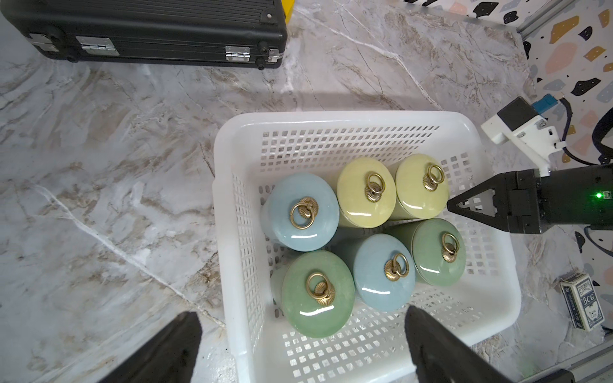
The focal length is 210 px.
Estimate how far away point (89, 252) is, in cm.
24.5
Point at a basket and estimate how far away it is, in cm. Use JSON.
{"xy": [267, 145], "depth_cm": 24.3}
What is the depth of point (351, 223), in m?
0.25
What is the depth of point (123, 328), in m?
0.24
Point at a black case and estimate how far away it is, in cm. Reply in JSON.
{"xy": [192, 32], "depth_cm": 26.2}
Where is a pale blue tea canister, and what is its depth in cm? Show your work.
Location: (298, 217)
Endpoints: (288, 247), (315, 175)
Span in pixels = √((315 - 288)² + (247 - 175)²) = 77 px
True span ≈ 7.4 cm
Depth = focal length · true span / span in pixels = 210 · 7.4 / 77 = 20.2 cm
